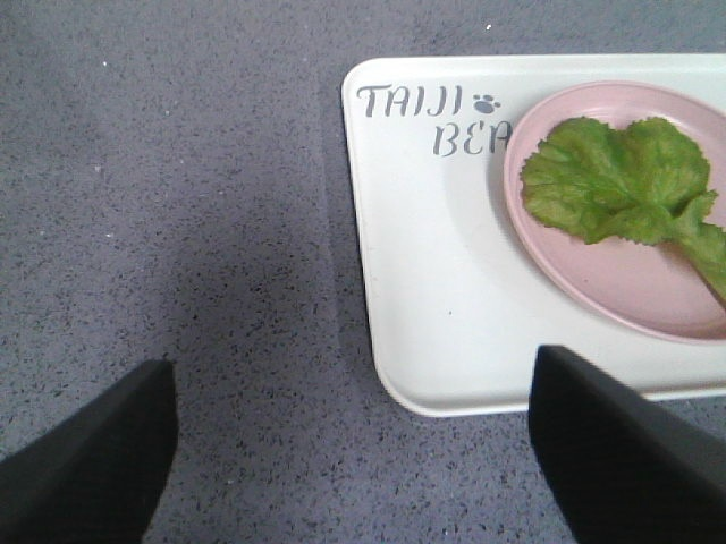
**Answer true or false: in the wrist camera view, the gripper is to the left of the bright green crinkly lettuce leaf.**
true

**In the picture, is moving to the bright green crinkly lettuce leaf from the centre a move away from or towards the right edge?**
towards

